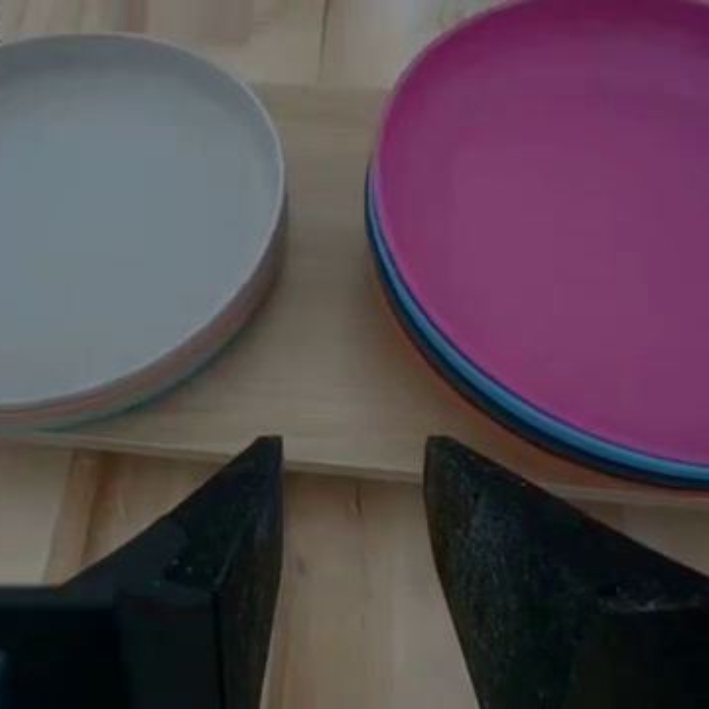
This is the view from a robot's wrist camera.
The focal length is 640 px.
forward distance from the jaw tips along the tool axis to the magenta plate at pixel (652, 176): 165 millimeters
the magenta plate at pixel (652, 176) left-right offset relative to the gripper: 127 millimeters to the right
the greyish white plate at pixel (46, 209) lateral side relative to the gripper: left
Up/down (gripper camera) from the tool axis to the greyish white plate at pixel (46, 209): up
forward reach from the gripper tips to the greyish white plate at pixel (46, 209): 179 millimeters
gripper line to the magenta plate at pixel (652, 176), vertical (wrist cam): 39 millimeters up
